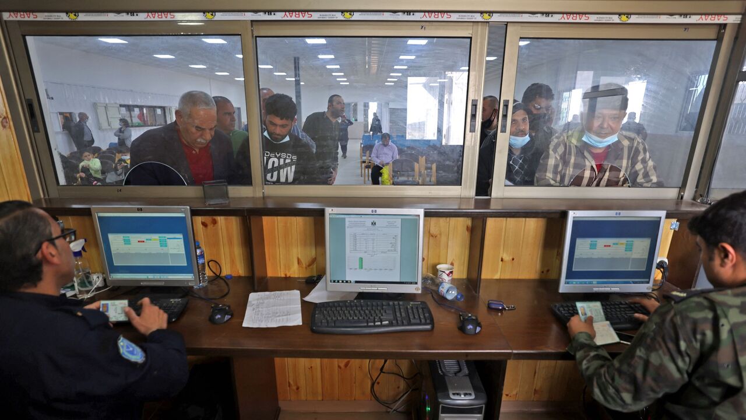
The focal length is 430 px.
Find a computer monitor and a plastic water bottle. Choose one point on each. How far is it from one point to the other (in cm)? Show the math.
Computer monitor: pixel (147, 245), depth ~ 165.6 cm
Plastic water bottle: pixel (201, 266), depth ~ 180.0 cm
Gap across the image ~ 18.3 cm
Depth gap = 180.0 - 165.6 = 14.4 cm
Straight-line distance = sqrt(gap across the image**2 + depth gap**2) = sqrt(18.3**2 + 14.4**2) = 23.3 cm
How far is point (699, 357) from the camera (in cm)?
108.7
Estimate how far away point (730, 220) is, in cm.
111.2
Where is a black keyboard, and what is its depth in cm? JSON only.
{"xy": [370, 317], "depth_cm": 151.6}
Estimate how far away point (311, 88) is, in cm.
176.9
